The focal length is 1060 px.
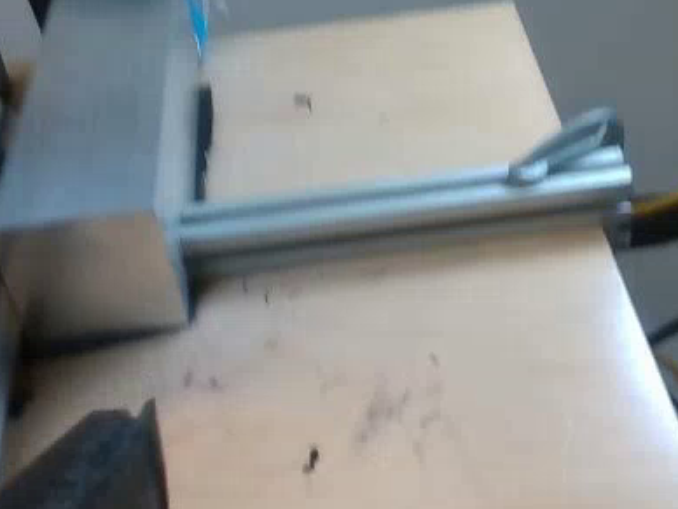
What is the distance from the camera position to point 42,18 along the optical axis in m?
0.760

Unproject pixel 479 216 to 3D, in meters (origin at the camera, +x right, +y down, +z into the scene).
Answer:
(0.076, -0.021, 0.569)

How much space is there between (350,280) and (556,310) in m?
0.110

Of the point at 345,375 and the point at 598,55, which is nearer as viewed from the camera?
the point at 345,375

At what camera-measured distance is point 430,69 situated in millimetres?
726

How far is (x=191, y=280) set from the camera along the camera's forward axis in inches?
22.66

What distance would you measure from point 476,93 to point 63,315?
0.306 m

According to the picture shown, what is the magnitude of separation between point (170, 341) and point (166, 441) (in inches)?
2.56

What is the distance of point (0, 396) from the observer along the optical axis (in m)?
0.493

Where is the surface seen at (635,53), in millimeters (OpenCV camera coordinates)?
(402, -274, 1427)

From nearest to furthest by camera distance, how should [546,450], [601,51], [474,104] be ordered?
[546,450], [474,104], [601,51]

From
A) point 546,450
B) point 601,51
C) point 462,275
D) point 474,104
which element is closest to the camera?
point 546,450

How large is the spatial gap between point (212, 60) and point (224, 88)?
0.139 feet

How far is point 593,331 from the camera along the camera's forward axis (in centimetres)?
51.8

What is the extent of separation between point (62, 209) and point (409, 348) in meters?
0.178

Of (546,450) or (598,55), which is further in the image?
(598,55)

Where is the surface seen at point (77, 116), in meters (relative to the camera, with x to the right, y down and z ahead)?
(-0.138, -0.074, 0.579)

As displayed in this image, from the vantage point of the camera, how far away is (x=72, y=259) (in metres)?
0.518

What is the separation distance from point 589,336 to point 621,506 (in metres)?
0.099

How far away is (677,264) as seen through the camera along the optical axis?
167.0 cm

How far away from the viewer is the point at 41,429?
0.513 m

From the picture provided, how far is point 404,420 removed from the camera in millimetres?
489

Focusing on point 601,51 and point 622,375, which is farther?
point 601,51
